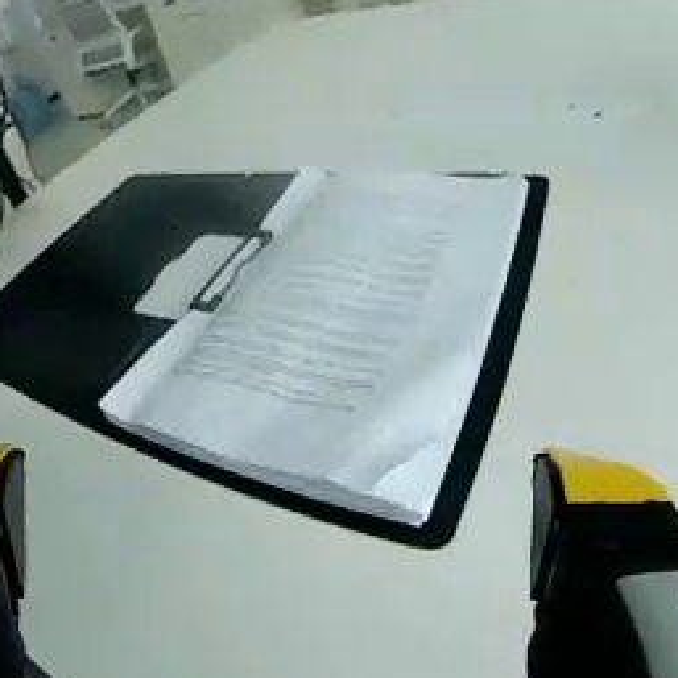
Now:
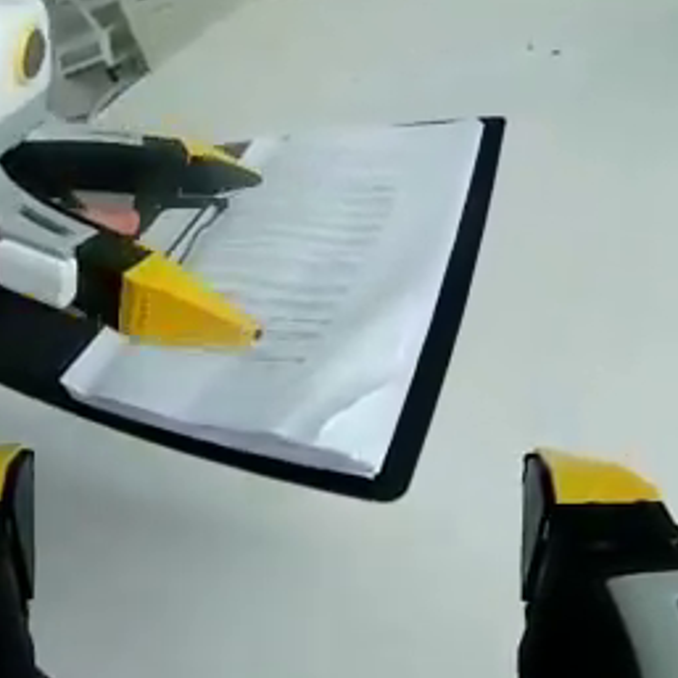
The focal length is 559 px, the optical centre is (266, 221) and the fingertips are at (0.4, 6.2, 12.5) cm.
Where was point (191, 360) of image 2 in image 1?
[237, 397]
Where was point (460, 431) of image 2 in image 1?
[505, 483]
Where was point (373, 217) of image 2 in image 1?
[421, 269]
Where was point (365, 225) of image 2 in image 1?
[413, 276]
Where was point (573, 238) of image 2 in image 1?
[613, 305]
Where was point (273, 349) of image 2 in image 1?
[322, 394]
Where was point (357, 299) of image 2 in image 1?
[407, 351]
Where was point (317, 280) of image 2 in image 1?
[367, 329]
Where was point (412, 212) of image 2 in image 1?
[460, 267]
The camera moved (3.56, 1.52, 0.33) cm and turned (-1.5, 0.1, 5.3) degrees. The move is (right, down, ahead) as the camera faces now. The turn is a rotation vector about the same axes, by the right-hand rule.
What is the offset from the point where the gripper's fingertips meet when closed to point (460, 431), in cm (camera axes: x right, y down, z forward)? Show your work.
Same point in image 1: (505, 483)
Lens distortion: too large to triangulate
Depth by eye ≈ 22.4 cm
Right of the camera ≈ 8.6 cm
Down from the camera ≈ 9.3 cm
From the fingertips = (right, down, depth) − fingertips = (8.6, 9.3, 22.4) − (0.4, 6.2, 12.5) = (8.2, 3.1, 9.9) cm
Would closing now pinch that exact spot? no
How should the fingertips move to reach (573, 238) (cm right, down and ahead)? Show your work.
Same point in image 1: (613, 305)
Lens distortion: too large to triangulate
Depth by eye ≈ 28.6 cm
Right of the camera ≈ 17.6 cm
Down from the camera ≈ 1.0 cm
From the fingertips = (right, down, depth) − fingertips = (17.6, 1.0, 28.6) − (0.4, 6.2, 12.5) = (17.2, -5.2, 16.1) cm
Would closing now pinch that exact spot? no
